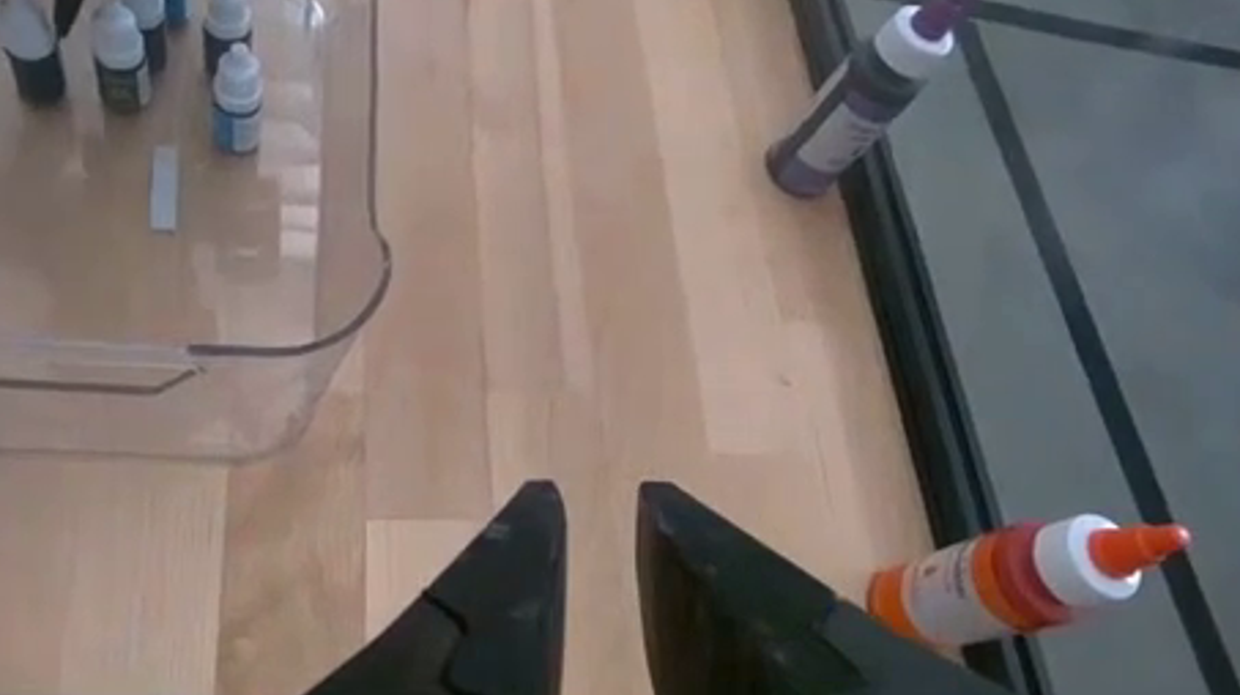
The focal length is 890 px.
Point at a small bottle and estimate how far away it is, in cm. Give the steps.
Location: (239, 69)
Endpoints: (236, 45), (236, 151)
Apparent span = 151 − 45 = 106 px
Actual span ≈ 4.2 cm
Depth = focal length × actual span / apparent span = 890 × 4.2 / 106 = 35.3 cm
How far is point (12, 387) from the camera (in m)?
0.239
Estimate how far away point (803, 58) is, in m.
0.483
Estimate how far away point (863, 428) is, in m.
0.392
